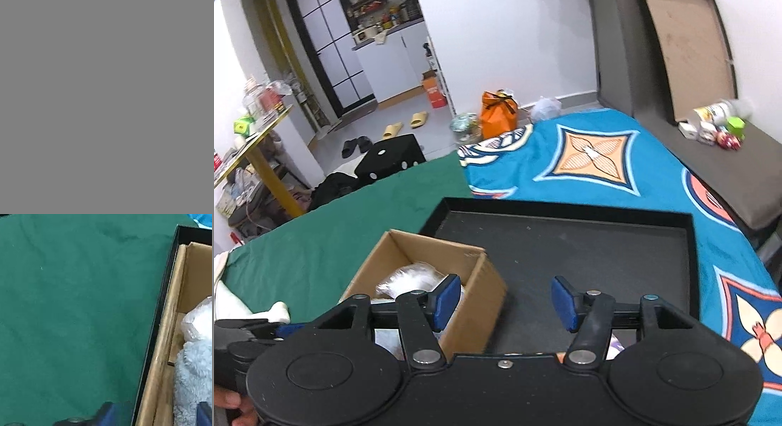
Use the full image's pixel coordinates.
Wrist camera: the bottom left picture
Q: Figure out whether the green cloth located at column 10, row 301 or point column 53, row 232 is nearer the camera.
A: green cloth located at column 10, row 301
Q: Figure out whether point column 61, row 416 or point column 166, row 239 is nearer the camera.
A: point column 61, row 416
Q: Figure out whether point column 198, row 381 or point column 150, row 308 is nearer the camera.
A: point column 198, row 381
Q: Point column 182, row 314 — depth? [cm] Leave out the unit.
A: 30.3
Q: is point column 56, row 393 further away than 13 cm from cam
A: Yes
